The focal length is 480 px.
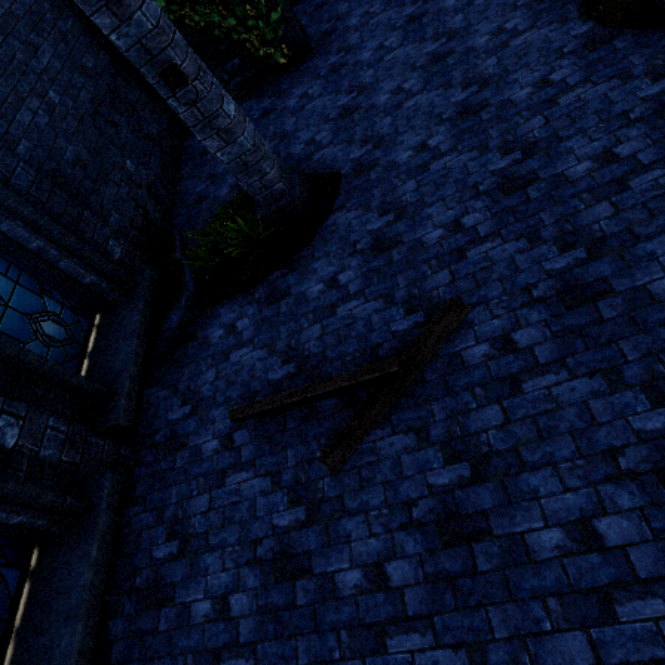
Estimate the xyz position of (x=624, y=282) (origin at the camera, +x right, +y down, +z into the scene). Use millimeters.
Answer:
(2334, -424, 3938)

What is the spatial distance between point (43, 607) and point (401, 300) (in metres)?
4.43

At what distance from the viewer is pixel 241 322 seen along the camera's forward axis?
6029mm

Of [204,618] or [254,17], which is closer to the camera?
[204,618]

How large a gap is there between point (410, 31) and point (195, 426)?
6878 mm

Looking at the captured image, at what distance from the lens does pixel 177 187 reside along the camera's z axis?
8.88 m

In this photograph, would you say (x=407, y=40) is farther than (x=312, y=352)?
Yes

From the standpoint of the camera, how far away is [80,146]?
6819 mm

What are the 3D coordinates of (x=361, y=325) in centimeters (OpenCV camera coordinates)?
(29, -10, 505)

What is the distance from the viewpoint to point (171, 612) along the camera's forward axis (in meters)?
4.58

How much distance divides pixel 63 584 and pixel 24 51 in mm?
7049

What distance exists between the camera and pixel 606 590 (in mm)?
3161

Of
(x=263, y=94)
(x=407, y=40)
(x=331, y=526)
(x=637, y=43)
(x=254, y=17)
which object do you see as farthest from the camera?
(x=263, y=94)

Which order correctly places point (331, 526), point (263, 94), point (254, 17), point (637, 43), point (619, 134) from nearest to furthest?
point (331, 526)
point (619, 134)
point (637, 43)
point (254, 17)
point (263, 94)

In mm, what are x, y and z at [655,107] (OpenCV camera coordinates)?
(3071, -2167, 4531)

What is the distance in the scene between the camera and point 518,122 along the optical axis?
530 cm

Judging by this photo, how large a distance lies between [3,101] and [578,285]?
280 inches

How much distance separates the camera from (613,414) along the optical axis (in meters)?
3.56

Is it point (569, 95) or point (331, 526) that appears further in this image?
point (569, 95)

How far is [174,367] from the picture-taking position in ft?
20.6

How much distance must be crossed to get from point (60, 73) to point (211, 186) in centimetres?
289

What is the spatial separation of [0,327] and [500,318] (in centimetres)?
534

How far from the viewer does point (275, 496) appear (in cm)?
460
